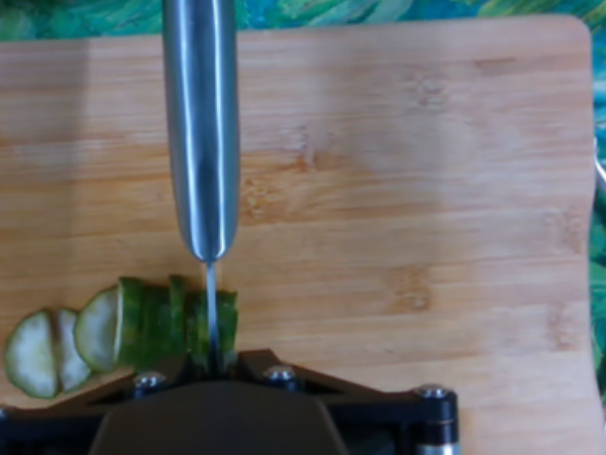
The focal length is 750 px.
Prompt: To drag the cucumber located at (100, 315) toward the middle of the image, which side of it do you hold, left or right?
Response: right

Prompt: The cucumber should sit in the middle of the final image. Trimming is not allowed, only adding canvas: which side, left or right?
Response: left

